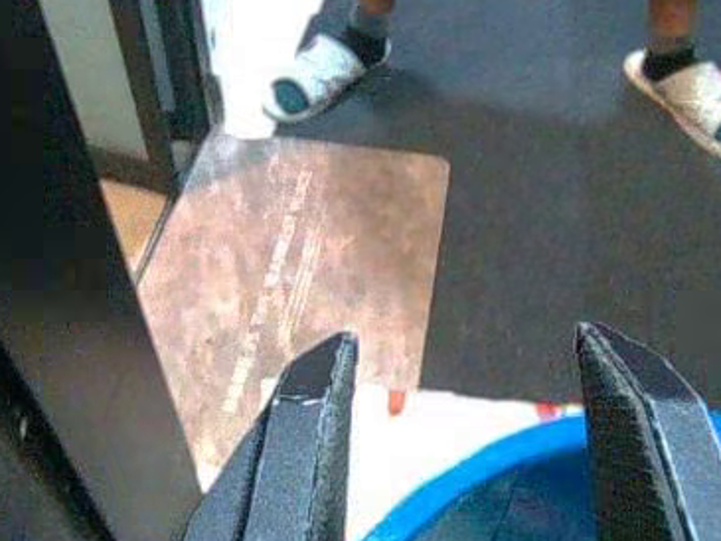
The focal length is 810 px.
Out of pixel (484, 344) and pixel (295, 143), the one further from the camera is pixel (295, 143).
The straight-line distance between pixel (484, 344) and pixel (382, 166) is 33 centimeters.
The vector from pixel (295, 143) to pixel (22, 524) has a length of 95 centimeters.
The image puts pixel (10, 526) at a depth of 29 centimeters.
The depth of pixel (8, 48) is 27 centimeters.
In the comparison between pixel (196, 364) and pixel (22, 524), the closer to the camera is pixel (22, 524).
